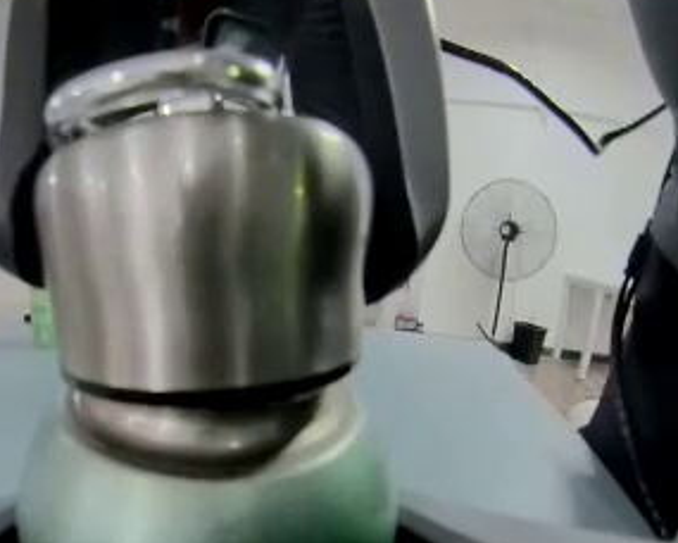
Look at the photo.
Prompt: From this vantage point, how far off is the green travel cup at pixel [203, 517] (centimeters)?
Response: 5.3 centimeters

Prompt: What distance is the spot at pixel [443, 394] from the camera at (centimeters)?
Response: 34.2 centimeters

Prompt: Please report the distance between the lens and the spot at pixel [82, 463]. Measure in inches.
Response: 2.1 inches

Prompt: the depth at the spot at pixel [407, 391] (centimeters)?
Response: 33.7 centimeters

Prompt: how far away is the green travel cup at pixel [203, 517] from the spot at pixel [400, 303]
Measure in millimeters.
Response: 3233 millimeters

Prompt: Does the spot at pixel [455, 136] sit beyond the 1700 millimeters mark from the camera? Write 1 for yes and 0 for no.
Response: 1

